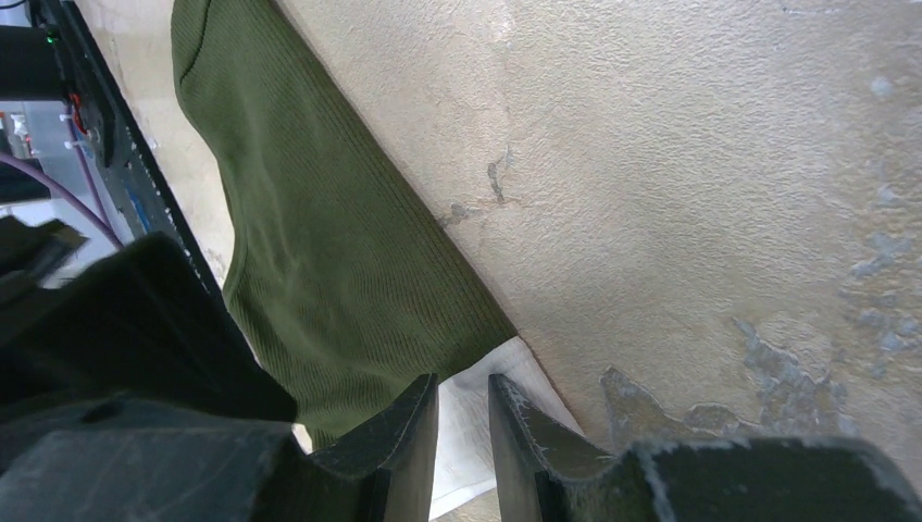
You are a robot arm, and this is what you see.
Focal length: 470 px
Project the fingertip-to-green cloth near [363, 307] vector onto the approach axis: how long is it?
4.5 centimeters
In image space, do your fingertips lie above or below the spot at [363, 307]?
below
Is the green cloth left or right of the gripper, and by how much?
left 3.9 centimeters
